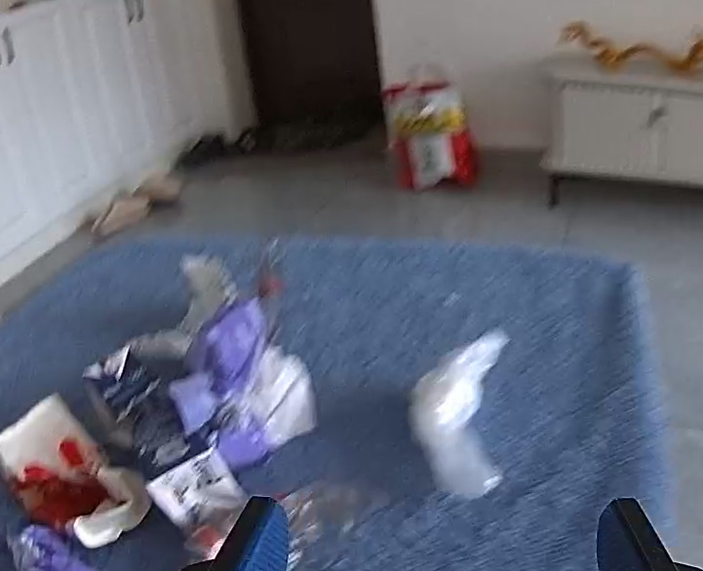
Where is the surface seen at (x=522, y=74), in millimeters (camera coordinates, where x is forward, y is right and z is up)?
(1797, 522, 688)

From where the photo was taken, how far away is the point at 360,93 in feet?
8.939

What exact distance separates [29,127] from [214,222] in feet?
2.827

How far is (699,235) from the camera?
1.410 m

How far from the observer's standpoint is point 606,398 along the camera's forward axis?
12.17 inches

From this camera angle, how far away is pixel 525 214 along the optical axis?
5.422ft

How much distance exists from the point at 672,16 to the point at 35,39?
2188mm

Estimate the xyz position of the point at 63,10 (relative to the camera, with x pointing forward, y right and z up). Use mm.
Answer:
(2032, -1173, 1110)

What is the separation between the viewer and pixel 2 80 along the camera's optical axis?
1842 millimetres

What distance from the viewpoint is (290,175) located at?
2302mm

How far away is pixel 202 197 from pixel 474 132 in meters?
1.055

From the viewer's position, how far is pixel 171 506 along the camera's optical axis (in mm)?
262

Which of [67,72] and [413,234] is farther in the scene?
[67,72]

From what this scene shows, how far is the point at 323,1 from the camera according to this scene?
2.588 metres

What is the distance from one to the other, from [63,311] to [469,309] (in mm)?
388

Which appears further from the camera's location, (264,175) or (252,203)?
(264,175)

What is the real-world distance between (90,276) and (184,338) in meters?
0.280

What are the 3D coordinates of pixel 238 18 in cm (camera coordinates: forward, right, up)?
(279.3, -59.9, 134.5)

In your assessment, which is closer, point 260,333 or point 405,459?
point 405,459

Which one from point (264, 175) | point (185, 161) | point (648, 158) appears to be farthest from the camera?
point (185, 161)

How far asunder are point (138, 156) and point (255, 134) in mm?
548

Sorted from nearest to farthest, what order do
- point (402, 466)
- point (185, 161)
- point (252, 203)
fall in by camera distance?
point (402, 466) → point (252, 203) → point (185, 161)

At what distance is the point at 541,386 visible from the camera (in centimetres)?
33.3
